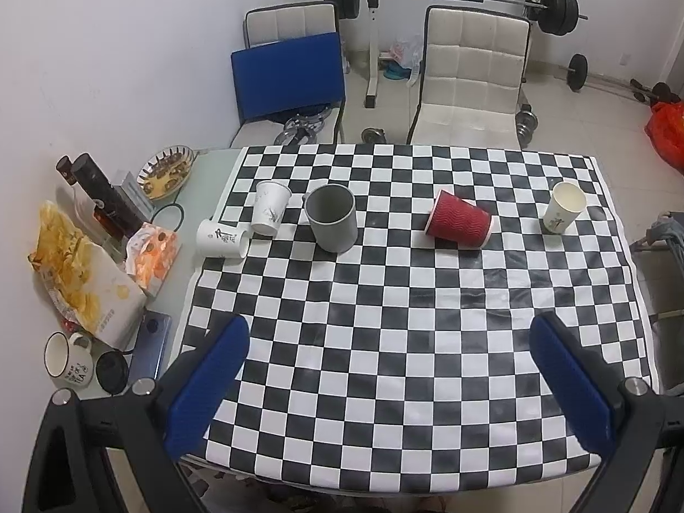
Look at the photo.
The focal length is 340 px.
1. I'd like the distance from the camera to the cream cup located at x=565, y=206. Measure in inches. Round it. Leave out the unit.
23
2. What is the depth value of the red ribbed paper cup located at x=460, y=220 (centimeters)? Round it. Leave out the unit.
59
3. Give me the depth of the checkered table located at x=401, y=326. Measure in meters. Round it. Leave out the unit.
0.55
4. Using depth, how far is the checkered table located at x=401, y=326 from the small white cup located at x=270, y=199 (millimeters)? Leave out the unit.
343
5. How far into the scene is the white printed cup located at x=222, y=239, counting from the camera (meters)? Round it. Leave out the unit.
0.59
